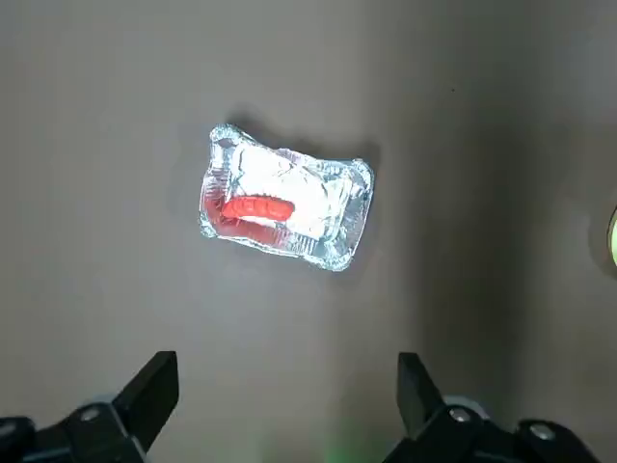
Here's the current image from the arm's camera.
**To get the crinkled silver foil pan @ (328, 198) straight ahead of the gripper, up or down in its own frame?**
up

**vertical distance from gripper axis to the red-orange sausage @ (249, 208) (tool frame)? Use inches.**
1.7 inches up

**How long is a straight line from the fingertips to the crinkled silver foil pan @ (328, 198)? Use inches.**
15.1 inches

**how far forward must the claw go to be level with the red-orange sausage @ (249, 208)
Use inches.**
15.2 inches

